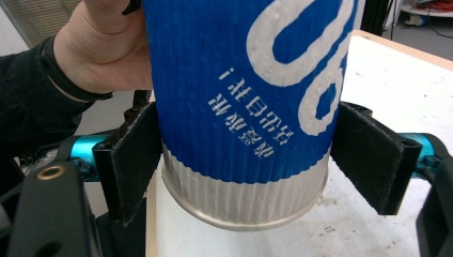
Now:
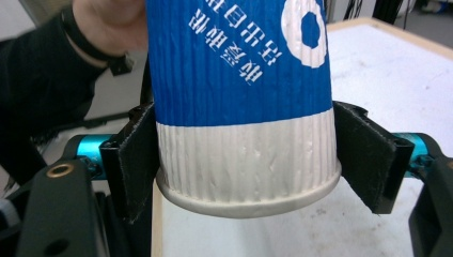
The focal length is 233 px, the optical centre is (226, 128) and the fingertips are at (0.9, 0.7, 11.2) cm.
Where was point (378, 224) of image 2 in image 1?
[392, 242]
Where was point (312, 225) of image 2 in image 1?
[321, 245]
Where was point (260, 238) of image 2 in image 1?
[261, 253]
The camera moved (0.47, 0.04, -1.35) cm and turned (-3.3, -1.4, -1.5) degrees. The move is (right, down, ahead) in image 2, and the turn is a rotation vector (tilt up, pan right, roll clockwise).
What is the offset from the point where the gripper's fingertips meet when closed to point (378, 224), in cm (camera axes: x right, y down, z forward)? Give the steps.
In image 1: (392, 242)
Lens distortion: small
With the camera's turn undone = (392, 242) rotated by (3.3, 1.4, 1.5) degrees = (393, 232)
Disparity in x = 393 − 378 = 15 px
Pixels from centre = 393 − 226 = 167 px
Depth = (focal length × move right − pixels from centre × move ahead) ÷ disparity = (233 × 0.47 − 167 × (-1.35)) ÷ 15 = (109.51 − (-225.45)) ÷ 15 = 334.96 ÷ 15 = 22.3 cm
Right of the camera ≈ 14.7 cm
Down from the camera ≈ 9.3 cm
Offset = (right, down, depth) − fingertips = (14.7, 9.3, 22.3) − (0.9, 0.7, 11.2) = (13.8, 8.6, 11.1) cm
Would the fingertips close on that exact spot? no
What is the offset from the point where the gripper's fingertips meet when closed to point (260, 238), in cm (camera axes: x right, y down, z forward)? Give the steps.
In image 1: (261, 253)
Lens distortion: small
With the camera's turn undone = (261, 253) rotated by (3.3, 1.4, 1.5) degrees = (263, 238)
Disparity in x = 263 − 260 = 3 px, too small to triangulate
Depth by eye ≈ 22.2 cm
Right of the camera = (x − centre x) × depth ÷ focal length = (260 − 226) × 22.2 ÷ 233 = 3.2 cm
Down from the camera = (y − centre y) × depth ÷ focal length = (238 − 128) × 22.2 ÷ 233 = 10.5 cm
Offset = (right, down, depth) − fingertips = (3.2, 10.5, 22.2) − (0.9, 0.7, 11.2) = (2.3, 9.8, 11.0) cm
Would the fingertips close on that exact spot? no
